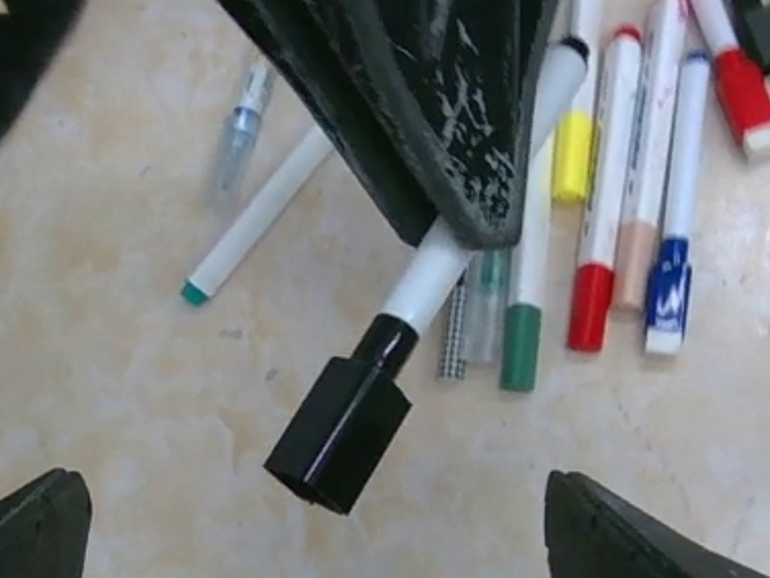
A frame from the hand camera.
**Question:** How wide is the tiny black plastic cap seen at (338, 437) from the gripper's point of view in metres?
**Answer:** about 0.016m

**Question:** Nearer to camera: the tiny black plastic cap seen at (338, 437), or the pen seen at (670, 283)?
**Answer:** the tiny black plastic cap

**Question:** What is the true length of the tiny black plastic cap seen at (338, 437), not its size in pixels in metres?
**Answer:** about 0.024m

